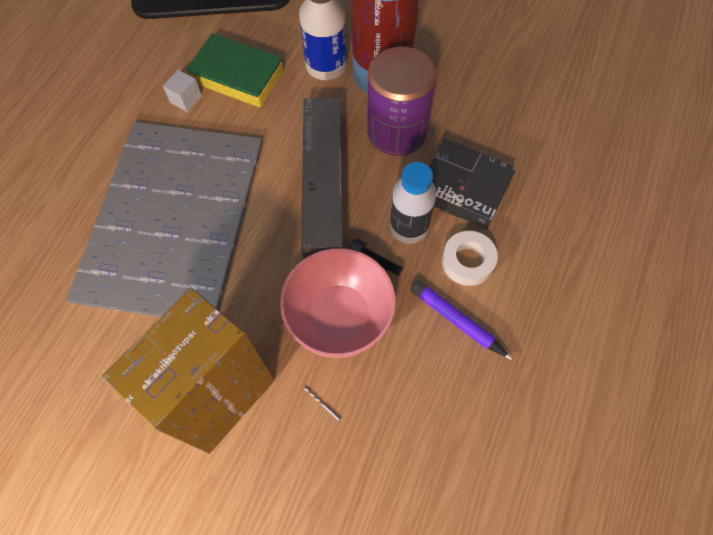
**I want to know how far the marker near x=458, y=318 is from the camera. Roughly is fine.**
0.62 m.

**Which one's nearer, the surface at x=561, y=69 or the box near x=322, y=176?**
The box near x=322, y=176.

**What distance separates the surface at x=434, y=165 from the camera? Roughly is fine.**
0.68 m.

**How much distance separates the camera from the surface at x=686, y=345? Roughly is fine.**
0.62 m.

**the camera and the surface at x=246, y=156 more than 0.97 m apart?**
No.

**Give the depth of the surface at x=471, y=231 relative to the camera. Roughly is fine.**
0.66 m.

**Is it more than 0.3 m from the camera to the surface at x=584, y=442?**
Yes.

